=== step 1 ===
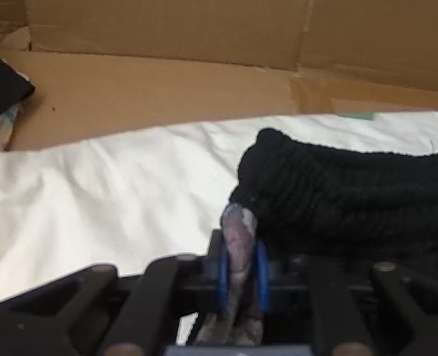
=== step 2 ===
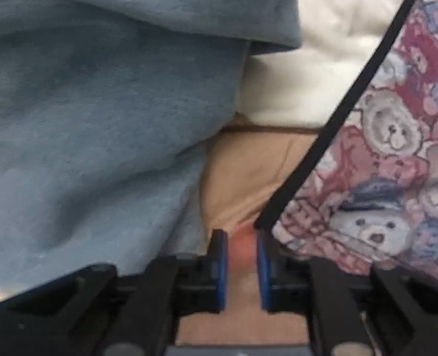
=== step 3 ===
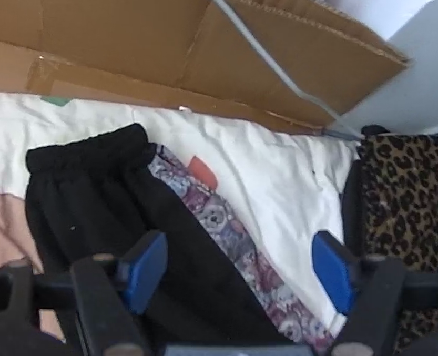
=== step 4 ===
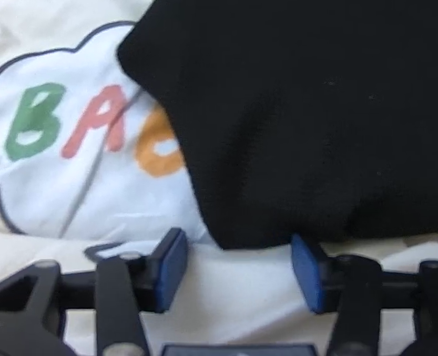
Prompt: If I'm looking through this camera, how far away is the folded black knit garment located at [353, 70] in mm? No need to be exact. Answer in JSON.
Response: {"result_mm": 177}

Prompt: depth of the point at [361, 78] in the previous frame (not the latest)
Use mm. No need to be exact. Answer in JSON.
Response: {"result_mm": 432}

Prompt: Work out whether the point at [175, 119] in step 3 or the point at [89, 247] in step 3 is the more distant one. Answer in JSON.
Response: {"result": "point at [175, 119] in step 3"}

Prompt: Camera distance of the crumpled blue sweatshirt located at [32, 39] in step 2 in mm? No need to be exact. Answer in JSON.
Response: {"result_mm": 126}

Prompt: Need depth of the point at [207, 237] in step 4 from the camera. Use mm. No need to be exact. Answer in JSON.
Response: {"result_mm": 166}

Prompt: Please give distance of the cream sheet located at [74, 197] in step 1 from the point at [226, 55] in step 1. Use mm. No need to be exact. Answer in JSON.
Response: {"result_mm": 224}

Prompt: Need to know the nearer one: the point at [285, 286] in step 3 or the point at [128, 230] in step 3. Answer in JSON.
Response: {"result": "point at [128, 230] in step 3"}

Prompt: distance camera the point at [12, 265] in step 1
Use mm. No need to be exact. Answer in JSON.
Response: {"result_mm": 222}

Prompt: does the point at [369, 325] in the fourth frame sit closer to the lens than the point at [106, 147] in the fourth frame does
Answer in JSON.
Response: {"result": true}

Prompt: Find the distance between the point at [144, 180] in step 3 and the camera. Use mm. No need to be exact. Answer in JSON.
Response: {"result_mm": 455}

